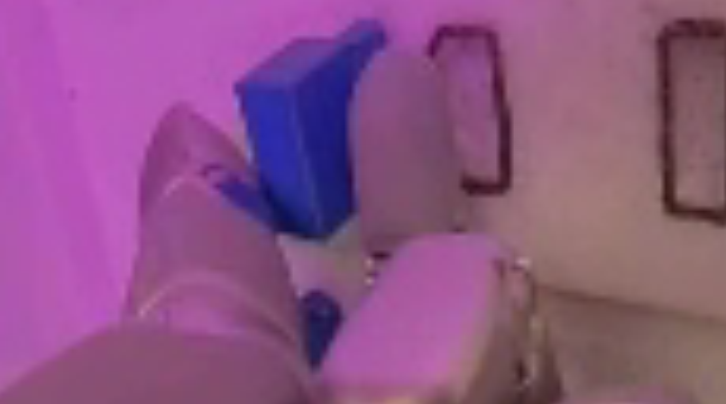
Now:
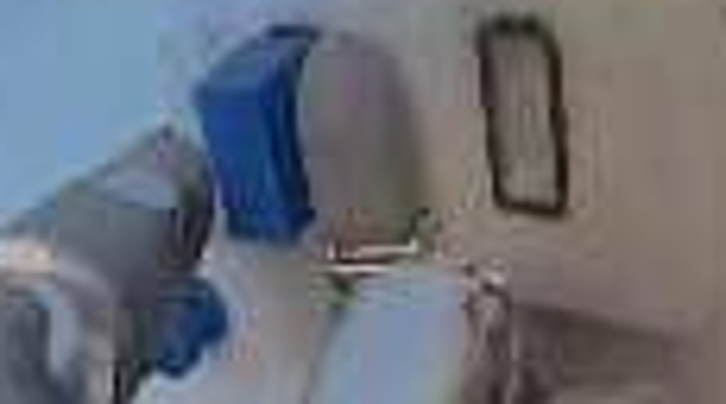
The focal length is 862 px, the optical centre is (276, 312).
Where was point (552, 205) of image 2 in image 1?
[721, 209]
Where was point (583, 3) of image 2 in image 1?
out of view
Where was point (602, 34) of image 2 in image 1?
out of view
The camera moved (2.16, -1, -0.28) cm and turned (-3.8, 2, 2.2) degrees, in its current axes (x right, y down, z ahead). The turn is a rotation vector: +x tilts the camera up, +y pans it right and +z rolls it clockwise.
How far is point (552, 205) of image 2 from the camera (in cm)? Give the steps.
In image 1: (721, 209)
Lens distortion: too large to triangulate
Depth: about 12.5 cm
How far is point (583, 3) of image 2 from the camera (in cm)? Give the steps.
In image 1: out of view, so can't triangulate
Depth: about 10.8 cm
